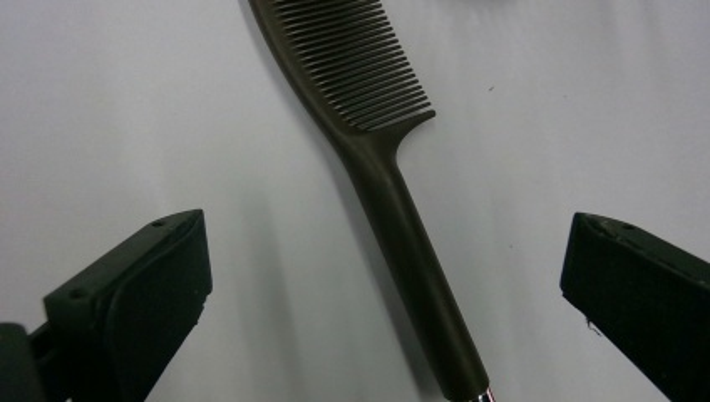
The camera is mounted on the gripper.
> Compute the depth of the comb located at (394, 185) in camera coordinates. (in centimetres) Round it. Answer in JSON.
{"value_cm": 13}
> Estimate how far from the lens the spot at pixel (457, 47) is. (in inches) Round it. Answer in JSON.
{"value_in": 6}
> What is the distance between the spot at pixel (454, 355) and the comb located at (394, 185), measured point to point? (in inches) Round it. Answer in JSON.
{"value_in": 3}
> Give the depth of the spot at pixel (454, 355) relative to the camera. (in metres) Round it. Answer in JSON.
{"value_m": 0.13}
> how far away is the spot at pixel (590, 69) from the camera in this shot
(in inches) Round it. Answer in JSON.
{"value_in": 7}
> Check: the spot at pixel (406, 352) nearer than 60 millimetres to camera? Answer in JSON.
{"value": false}
